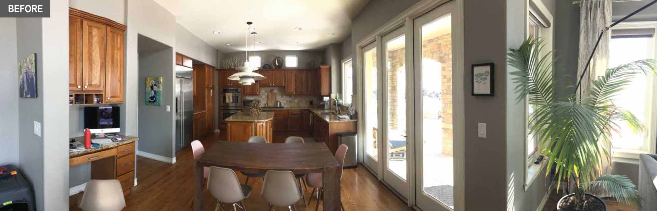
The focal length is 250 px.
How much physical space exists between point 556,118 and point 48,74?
3.67 meters

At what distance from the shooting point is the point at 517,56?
1.64 m

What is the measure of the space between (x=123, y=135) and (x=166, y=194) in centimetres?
104

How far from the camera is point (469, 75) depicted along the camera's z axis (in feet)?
6.34

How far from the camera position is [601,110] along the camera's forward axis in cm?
159

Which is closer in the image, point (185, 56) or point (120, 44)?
point (120, 44)

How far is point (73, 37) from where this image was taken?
2797 millimetres

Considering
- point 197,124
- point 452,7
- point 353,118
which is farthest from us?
point 197,124

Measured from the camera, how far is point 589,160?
1.51 m

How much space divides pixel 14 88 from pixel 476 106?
4429 millimetres

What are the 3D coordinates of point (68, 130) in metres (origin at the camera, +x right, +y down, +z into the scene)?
(-2.27, 0.22, 2.21)

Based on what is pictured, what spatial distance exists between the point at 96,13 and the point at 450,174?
4.40 m

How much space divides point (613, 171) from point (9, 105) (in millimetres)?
6713

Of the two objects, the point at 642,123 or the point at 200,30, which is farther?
the point at 200,30

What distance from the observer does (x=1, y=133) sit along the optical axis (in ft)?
8.39

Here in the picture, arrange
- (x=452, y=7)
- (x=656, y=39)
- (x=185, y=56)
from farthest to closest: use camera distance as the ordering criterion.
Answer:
1. (x=185, y=56)
2. (x=656, y=39)
3. (x=452, y=7)

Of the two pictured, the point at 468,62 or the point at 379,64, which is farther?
the point at 379,64

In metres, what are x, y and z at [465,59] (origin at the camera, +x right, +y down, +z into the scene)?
(1.06, -0.36, 1.95)

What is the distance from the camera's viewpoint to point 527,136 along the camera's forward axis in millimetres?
1938

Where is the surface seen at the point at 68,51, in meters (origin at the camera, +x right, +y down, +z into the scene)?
(-2.25, -0.47, 2.20)

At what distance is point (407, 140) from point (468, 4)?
1536 millimetres

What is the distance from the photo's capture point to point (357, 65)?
4438 millimetres

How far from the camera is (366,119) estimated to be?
4.27 meters
